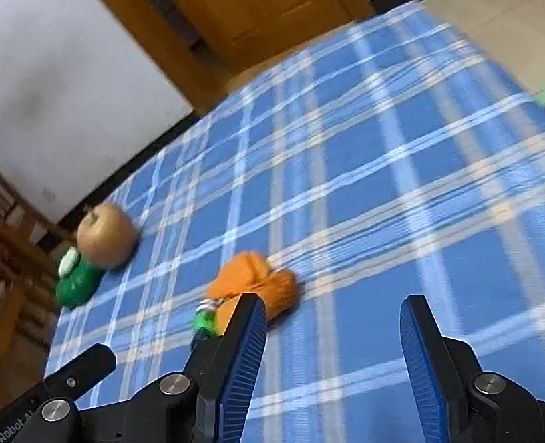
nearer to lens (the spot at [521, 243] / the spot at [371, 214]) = spot at [521, 243]
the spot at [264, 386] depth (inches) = 9.1
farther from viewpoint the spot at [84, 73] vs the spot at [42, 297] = spot at [84, 73]
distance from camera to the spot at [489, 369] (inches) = 6.3
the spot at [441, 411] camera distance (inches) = 2.6
